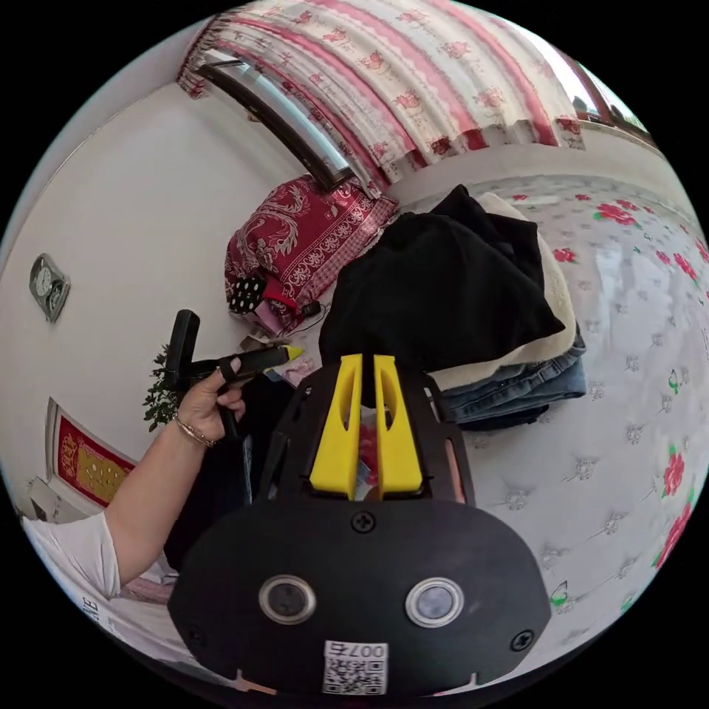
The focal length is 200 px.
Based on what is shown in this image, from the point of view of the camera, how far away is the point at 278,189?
816 mm

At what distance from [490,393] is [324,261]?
962 mm

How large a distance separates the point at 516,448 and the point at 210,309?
1.49 m

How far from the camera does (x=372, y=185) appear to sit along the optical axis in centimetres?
97.2

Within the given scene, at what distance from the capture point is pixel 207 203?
909mm

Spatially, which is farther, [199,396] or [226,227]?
[226,227]

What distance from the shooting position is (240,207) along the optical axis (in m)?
1.03

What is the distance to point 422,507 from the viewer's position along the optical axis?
0.151ft

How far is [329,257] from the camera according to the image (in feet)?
3.15

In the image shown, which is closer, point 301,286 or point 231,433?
point 231,433

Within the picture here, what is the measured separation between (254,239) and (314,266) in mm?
317

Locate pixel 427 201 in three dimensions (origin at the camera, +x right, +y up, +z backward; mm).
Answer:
(434, 950, -961)

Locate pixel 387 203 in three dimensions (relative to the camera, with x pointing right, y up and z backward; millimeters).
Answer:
(209, 992, -1065)

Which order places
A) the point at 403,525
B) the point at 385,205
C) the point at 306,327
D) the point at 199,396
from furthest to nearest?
1. the point at 385,205
2. the point at 306,327
3. the point at 199,396
4. the point at 403,525

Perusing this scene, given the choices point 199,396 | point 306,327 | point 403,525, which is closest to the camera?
point 403,525

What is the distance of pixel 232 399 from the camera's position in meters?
0.26

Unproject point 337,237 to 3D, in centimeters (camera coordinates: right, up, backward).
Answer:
(-8.5, 66.0, -98.1)

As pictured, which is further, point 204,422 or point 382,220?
point 382,220

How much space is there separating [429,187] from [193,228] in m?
1.46

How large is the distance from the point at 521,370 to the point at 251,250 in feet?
3.60

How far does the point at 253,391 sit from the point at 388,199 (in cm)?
133.0

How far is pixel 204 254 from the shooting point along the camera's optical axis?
991mm

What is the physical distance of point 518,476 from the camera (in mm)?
197
